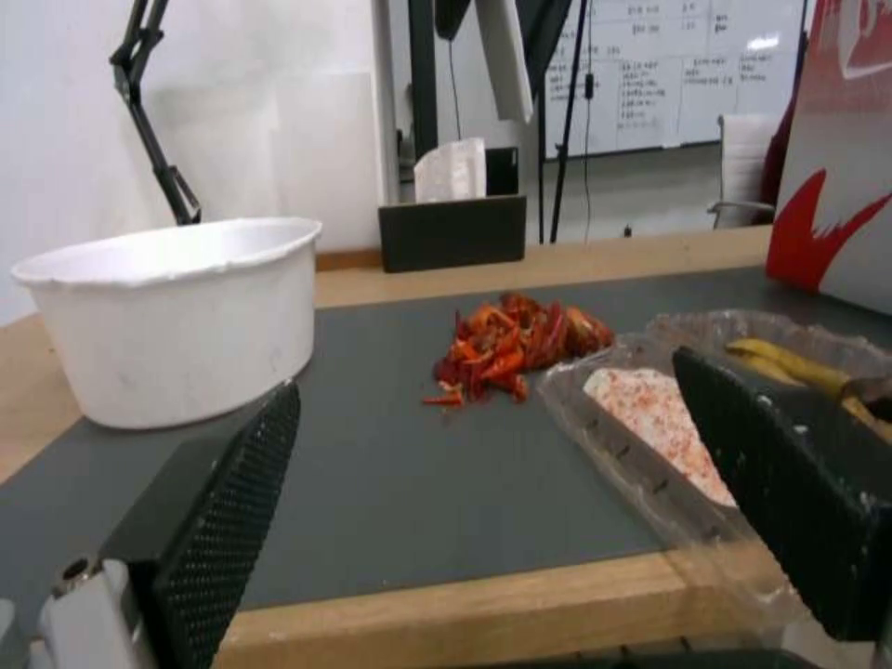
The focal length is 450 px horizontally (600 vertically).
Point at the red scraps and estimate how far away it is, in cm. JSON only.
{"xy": [516, 343], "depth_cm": 36.1}
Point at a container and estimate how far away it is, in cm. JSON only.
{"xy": [668, 418], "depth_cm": 23.4}
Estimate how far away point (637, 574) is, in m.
0.177
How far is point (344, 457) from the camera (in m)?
0.266
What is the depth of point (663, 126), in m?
2.498
